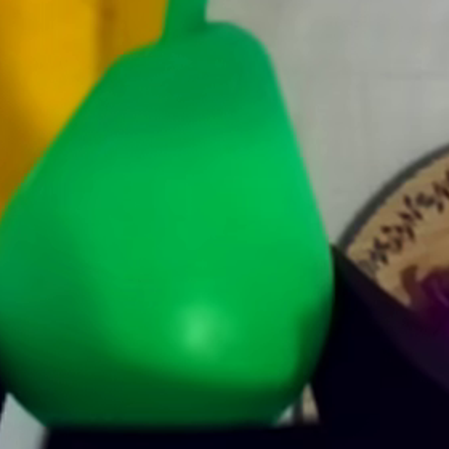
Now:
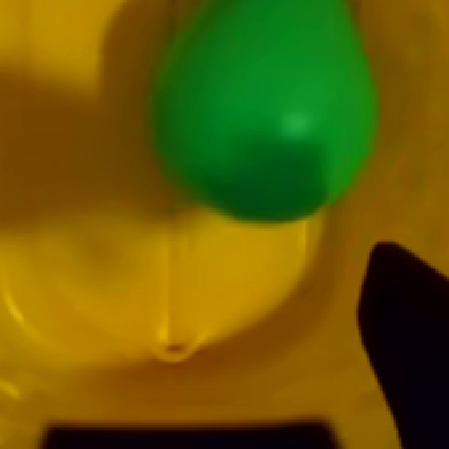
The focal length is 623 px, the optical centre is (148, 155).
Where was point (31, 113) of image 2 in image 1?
out of view
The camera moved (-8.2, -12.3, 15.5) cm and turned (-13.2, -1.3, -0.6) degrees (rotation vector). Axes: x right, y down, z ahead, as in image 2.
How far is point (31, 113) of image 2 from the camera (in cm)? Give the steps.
Match in image 1: out of view, so can't triangulate
Depth by eye ≈ 20.5 cm
